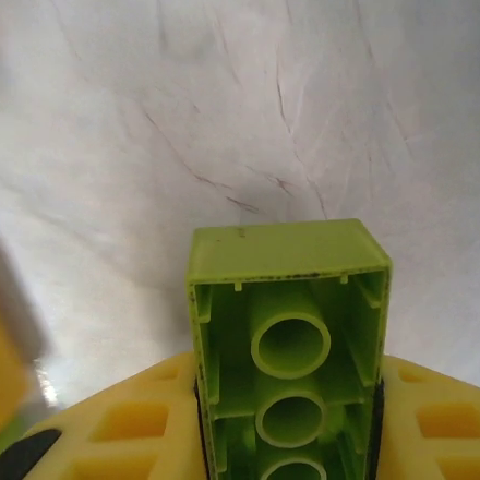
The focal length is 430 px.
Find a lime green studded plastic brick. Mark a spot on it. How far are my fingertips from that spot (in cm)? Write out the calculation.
Where the fingertips would meet: pixel (290, 381), depth ≈ 9.3 cm
Lime green studded plastic brick: pixel (289, 297), depth ≈ 7.3 cm
Forward = object depth - fingertip depth = 7.3 - 9.3 = -2.0 cm
Right of the fingertips ≈ 0.0 cm
Down from the fingertips ≈ -2.2 cm
Straight-line distance = √(forward² + right² + down²) = √((-2.0)² + 0.0² + (-2.2)²) = 3.0 cm
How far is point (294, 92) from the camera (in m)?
0.095
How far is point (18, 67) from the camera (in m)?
0.079
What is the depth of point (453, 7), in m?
0.099
